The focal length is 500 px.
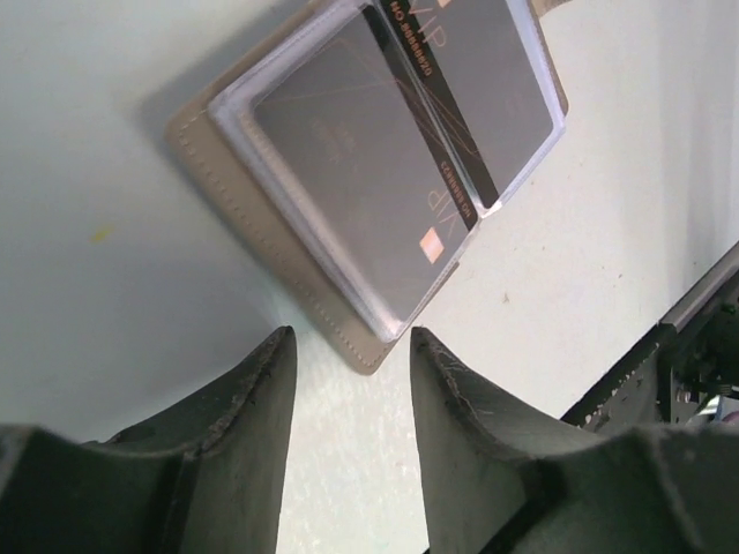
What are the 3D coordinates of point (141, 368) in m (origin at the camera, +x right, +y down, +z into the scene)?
(-0.058, 0.023, 0.125)

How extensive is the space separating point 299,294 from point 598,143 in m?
0.203

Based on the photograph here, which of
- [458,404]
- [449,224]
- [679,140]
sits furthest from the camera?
[679,140]

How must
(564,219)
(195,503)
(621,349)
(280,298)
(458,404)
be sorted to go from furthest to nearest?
1. (621,349)
2. (564,219)
3. (280,298)
4. (458,404)
5. (195,503)

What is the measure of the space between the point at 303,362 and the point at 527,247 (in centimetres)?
12.9

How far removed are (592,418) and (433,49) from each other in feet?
0.784

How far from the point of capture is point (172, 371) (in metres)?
0.130

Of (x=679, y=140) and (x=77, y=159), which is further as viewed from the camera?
(x=679, y=140)

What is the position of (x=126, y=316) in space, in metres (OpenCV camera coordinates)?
(-0.060, 0.010, 0.121)

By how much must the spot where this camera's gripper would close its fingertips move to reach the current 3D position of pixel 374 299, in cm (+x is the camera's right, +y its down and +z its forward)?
(0.7, -1.1, 0.9)

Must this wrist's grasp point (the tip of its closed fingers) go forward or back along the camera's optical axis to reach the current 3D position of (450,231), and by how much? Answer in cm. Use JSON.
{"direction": "forward", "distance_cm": 3.0}

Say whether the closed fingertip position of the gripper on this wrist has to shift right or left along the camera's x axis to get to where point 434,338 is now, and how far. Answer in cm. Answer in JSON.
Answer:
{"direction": "right", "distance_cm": 2.3}

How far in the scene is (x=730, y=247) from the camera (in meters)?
0.460

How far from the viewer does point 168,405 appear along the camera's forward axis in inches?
5.12

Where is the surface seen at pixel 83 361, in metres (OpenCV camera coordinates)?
(-0.068, 0.020, 0.116)

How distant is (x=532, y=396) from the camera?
25.3cm

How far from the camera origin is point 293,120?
0.133m

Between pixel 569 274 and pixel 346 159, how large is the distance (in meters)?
0.165

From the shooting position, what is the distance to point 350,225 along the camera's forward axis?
14.9 centimetres

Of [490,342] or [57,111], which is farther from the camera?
[490,342]

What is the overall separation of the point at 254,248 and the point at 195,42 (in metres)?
0.055

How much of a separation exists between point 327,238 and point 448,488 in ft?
0.264

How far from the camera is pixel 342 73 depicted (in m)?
0.142

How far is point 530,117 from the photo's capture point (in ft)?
0.655

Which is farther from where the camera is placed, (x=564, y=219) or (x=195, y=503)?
(x=564, y=219)

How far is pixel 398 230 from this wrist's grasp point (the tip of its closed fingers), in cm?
3.9

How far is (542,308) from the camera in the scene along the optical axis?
249 mm
